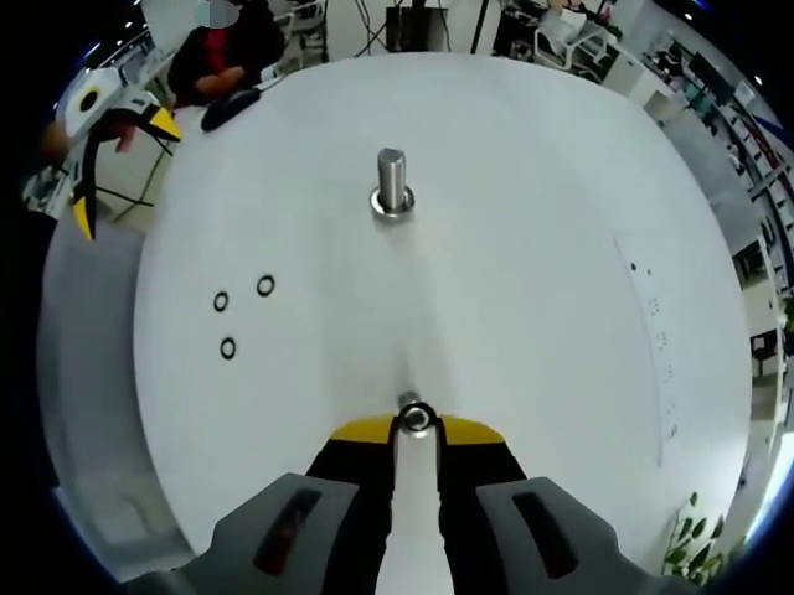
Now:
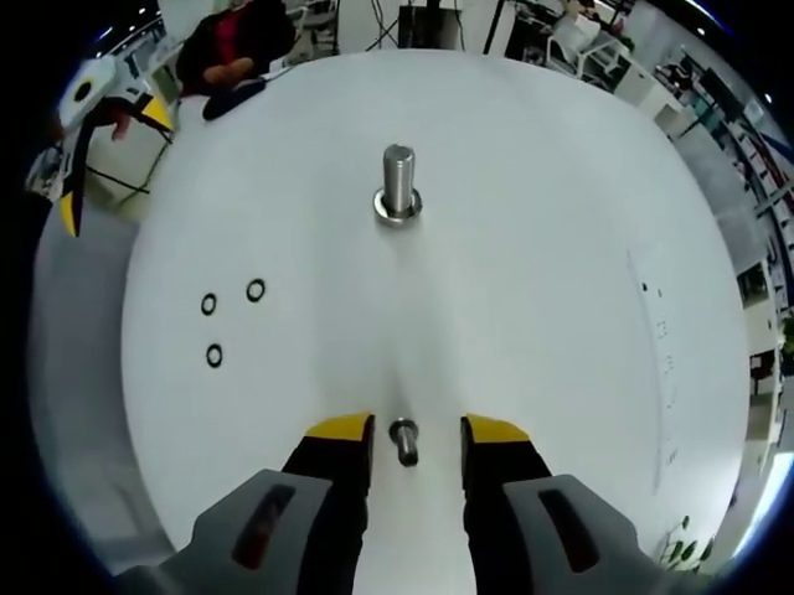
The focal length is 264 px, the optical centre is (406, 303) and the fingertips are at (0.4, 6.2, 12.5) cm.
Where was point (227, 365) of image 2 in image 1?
[240, 357]
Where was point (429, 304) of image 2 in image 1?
[426, 292]
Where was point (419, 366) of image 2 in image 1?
[422, 354]
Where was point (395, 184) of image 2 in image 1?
[389, 183]
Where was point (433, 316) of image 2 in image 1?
[430, 304]
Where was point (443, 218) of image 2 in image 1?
[435, 213]
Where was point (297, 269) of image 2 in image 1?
[302, 265]
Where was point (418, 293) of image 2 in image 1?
[415, 282]
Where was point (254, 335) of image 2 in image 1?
[266, 328]
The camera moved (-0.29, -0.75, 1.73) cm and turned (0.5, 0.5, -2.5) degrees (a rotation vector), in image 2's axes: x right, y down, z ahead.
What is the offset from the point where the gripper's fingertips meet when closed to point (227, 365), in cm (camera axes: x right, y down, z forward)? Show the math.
In image 1: (240, 357)
Lens distortion: too large to triangulate
Estimated depth ≈ 16.3 cm
Right of the camera ≈ -13.6 cm
Down from the camera ≈ 4.7 cm
From the fingertips = (right, down, depth) − fingertips = (-13.6, 4.7, 16.3) − (0.4, 6.2, 12.5) = (-14.0, -1.5, 3.8) cm
Between the fingers? no
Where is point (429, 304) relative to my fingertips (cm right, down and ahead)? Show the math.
In image 1: (426, 292)
Lens distortion: small
With the camera's turn undone = (426, 292) rotated by (-0.5, -0.5, 2.5) degrees = (424, 295)
Shift in y = 295 − 304 = -9 px, too small to triangulate
Estimated depth ≈ 18.4 cm
Right of the camera = (x − centre x) × depth ÷ focal length = (429 − 406) × 18.4 ÷ 264 = 1.6 cm
Down from the camera = (y − centre y) × depth ÷ focal length = (304 − 303) × 18.4 ÷ 264 = 0.1 cm
From the fingertips = (right, down, depth) − fingertips = (1.6, 0.1, 18.4) − (0.4, 6.2, 12.5) = (1.2, -6.1, 5.9) cm
Between the fingers? no
